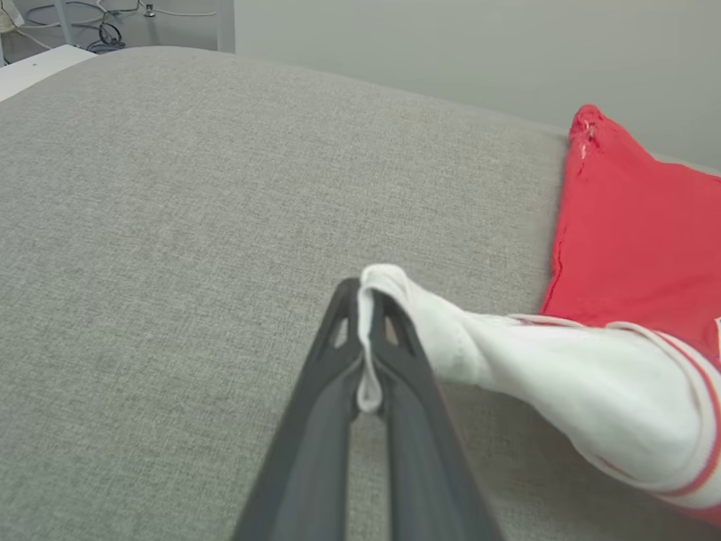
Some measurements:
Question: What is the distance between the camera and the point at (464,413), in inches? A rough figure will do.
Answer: 7

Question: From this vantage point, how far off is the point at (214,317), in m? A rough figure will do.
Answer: 0.19

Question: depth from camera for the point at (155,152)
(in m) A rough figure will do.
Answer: 0.26

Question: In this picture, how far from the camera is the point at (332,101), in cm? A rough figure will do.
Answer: 35

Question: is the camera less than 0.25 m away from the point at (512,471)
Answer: Yep.

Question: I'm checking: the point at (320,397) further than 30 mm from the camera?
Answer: Yep.

